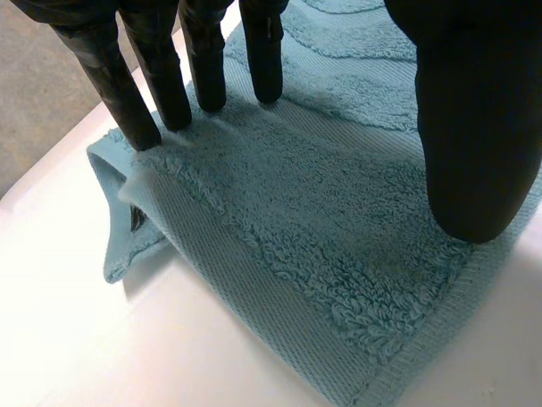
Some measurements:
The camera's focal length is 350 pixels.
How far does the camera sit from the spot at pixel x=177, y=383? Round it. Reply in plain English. Somewhere near 13 centimetres.
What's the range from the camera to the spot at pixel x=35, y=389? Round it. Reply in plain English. About 17 centimetres.
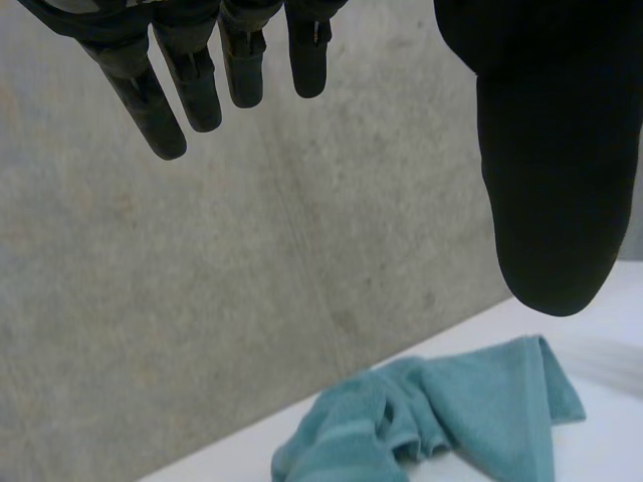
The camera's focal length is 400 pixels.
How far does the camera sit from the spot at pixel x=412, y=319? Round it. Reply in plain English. Somewhere near 77 centimetres.
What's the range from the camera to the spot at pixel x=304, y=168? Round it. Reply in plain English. About 70 centimetres.
